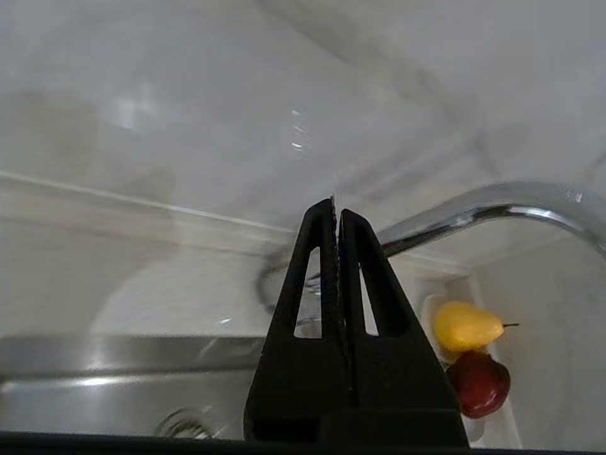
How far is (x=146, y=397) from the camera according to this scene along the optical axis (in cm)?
34.8

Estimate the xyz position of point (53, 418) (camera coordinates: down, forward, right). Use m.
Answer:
(0.143, 0.299, -0.187)

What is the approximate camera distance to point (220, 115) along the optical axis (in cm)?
27.4

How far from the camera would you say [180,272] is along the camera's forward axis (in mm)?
406

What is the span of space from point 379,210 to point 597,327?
378 mm

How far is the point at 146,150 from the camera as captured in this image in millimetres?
304

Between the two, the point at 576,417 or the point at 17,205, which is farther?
the point at 576,417

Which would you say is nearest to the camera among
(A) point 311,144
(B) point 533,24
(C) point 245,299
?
(B) point 533,24

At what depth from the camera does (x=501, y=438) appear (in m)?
0.613

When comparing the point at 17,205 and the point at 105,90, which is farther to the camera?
the point at 17,205

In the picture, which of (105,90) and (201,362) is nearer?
(105,90)

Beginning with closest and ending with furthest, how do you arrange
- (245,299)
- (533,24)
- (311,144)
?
(533,24), (311,144), (245,299)

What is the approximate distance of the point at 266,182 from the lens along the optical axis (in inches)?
14.42

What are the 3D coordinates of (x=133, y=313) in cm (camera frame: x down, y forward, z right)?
(7.6, 36.1, -15.2)

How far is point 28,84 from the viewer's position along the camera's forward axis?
0.233 m

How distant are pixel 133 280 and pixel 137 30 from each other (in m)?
0.235

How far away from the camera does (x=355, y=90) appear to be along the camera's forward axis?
26.4 cm

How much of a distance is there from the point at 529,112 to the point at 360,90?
0.462ft

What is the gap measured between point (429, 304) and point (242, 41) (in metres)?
0.544

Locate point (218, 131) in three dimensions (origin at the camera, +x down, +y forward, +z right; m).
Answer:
(-0.068, 0.291, -0.060)

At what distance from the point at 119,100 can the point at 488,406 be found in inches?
23.35

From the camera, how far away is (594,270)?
23.02 inches

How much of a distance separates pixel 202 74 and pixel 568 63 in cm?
23.3
